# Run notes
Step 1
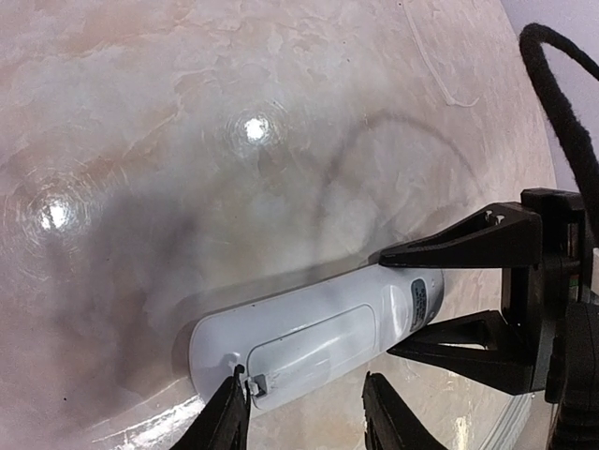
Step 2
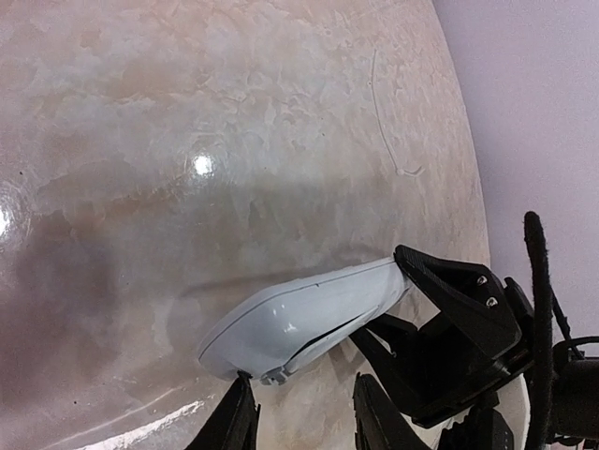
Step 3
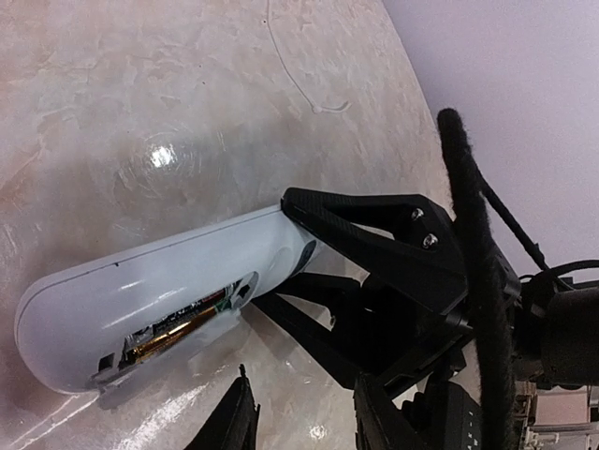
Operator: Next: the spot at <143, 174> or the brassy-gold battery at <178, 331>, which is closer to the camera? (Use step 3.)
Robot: the brassy-gold battery at <178, 331>
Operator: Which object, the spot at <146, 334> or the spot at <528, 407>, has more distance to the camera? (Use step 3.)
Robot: the spot at <528, 407>
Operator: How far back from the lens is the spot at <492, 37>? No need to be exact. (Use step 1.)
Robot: 33 cm
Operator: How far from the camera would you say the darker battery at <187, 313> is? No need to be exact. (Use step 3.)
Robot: 9 cm
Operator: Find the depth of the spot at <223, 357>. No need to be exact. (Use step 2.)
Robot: 9 cm
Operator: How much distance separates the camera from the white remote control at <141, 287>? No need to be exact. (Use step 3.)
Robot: 7 cm
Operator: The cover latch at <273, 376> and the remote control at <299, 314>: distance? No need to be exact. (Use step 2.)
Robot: 2 cm
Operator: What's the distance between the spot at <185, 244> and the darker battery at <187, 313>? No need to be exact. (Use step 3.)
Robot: 2 cm
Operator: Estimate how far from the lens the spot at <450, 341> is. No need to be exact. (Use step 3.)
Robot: 13 cm
